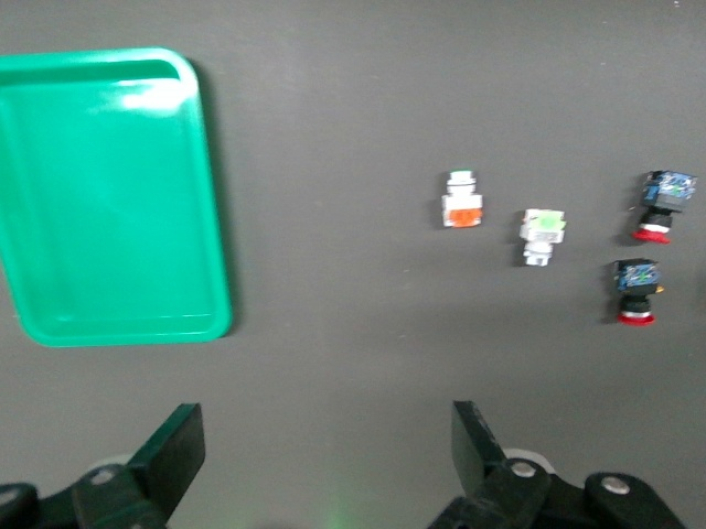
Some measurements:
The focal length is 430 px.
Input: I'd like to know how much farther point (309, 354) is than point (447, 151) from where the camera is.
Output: 7.6cm.
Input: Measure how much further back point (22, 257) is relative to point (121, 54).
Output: 6.9cm.
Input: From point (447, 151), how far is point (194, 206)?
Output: 30.0cm.
